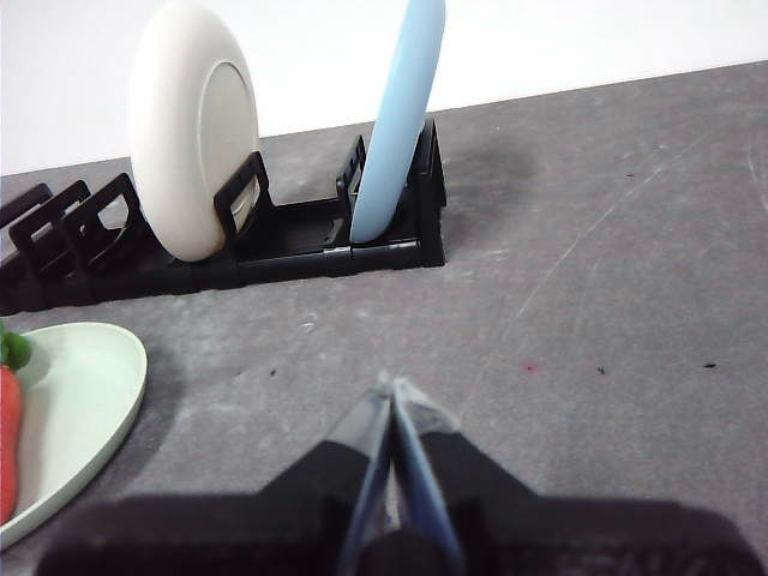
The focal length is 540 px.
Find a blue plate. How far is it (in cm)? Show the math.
Pixel: (412, 75)
Opposite edges: (378, 116), (421, 128)
Size in the image = √((421 - 378)² + (128 - 116)²) = 45 px
Physical size ≈ 2.9 cm
Distance from the camera = focal length · physical size / size in the image = 540 · 2.9 / 45 = 34.8 cm
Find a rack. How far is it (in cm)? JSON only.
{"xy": [70, 261], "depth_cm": 49.6}
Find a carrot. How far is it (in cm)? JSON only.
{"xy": [12, 401], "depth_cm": 33.6}
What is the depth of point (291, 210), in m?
0.523
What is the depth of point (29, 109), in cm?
84.9
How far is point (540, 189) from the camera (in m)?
0.488
